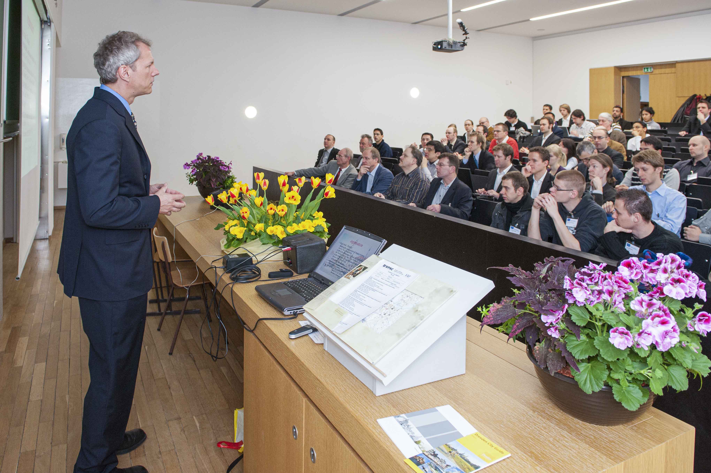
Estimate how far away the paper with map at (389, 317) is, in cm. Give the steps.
Edge pixels: (304, 307), (454, 290)
Actual size ≈ 38.5 cm
Apparent size = sqrt((454 - 304)^2 + (307 - 290)^2) = 151 px
Focal length ≈ 530 px
Depth = focal length * actual size / apparent size = 530 * 38.5 / 151 = 135.1 cm
